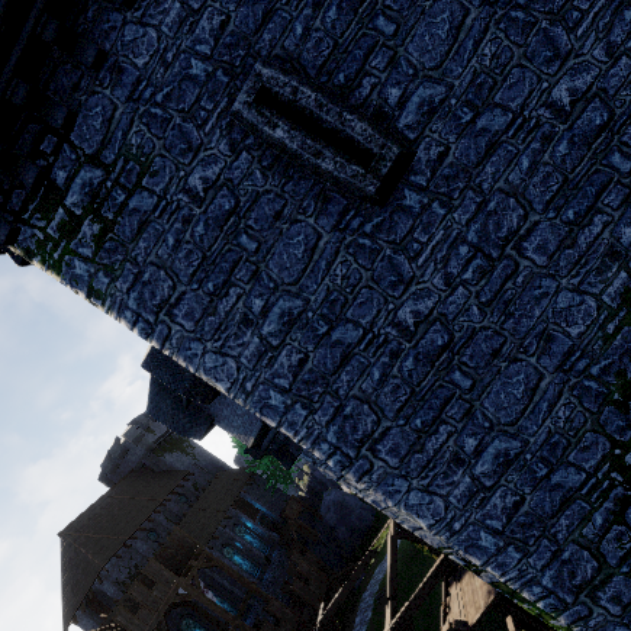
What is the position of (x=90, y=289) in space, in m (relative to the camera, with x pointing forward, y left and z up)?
(7.40, 3.49, 0.44)

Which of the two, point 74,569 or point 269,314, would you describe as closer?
point 269,314

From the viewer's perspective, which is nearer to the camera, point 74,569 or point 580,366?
point 580,366

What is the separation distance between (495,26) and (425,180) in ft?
7.00

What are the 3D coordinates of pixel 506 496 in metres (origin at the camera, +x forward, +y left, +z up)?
(6.66, -2.71, -2.52)

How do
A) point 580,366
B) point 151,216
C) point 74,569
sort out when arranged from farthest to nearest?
point 74,569 → point 151,216 → point 580,366

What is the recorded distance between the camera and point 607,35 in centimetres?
542

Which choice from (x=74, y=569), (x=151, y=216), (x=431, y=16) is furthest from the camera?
(x=74, y=569)

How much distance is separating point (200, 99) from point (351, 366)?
4405mm

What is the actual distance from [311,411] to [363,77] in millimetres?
4774

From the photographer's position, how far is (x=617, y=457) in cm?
629

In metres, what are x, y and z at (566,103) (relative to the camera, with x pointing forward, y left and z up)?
(5.64, -3.24, 2.74)

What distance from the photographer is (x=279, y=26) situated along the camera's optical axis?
6.13 metres

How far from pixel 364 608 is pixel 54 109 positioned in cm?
3626

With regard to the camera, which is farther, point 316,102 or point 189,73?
point 189,73

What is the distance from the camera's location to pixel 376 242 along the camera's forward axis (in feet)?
21.0

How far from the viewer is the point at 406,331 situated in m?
6.52

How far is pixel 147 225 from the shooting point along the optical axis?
6970 millimetres

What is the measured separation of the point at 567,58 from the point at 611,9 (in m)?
0.75

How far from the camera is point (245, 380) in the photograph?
7093 mm

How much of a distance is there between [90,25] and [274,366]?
5685mm

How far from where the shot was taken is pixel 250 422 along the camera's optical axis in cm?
1228

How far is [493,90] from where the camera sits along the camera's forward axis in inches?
227
